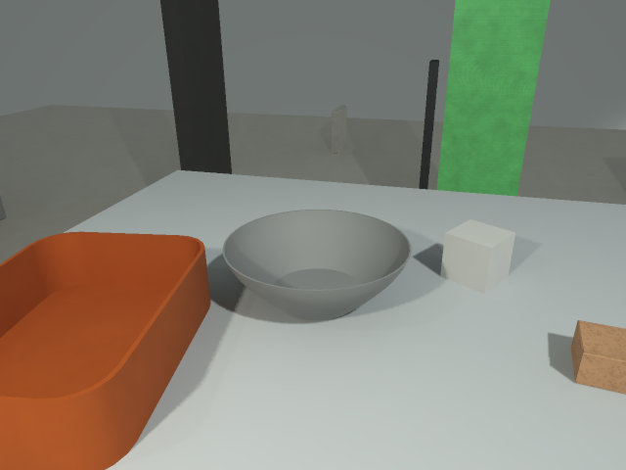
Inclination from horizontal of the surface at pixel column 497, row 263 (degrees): 90
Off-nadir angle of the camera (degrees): 66
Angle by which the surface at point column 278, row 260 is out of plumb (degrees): 44
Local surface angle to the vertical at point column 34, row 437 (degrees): 0
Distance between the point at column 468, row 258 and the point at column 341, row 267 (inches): 4.9
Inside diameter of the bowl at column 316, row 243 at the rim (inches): 6.6
